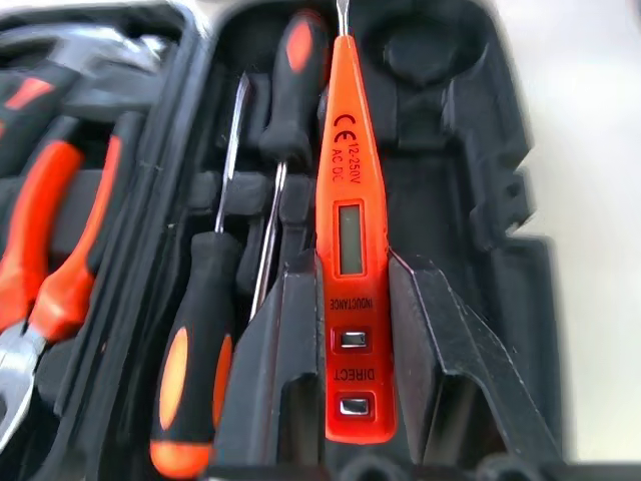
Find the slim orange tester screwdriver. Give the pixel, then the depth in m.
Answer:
(347, 209), 0.099 m

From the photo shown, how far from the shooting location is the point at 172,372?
0.13 m

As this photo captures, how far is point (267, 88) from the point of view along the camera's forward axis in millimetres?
195

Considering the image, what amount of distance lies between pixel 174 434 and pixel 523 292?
4.76 inches

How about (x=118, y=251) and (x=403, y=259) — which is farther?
(x=118, y=251)

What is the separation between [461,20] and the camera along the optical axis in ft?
0.60

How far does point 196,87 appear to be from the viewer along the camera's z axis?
0.18 m

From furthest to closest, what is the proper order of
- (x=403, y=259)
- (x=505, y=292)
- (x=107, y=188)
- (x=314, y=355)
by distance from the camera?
(x=107, y=188) > (x=505, y=292) > (x=403, y=259) > (x=314, y=355)

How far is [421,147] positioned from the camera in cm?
17.2

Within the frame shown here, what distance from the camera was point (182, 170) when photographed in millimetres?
166

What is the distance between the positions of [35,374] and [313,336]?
13.0cm

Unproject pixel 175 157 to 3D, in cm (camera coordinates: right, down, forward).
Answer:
(-6.1, -3.6, 16.5)

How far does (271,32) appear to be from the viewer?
0.20 m

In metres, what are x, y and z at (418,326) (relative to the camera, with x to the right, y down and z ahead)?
(0.017, 0.014, 0.068)

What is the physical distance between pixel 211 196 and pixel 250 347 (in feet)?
0.36

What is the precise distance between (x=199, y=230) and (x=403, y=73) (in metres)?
0.12

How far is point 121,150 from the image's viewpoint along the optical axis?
0.17m

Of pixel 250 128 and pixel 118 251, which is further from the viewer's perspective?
pixel 250 128
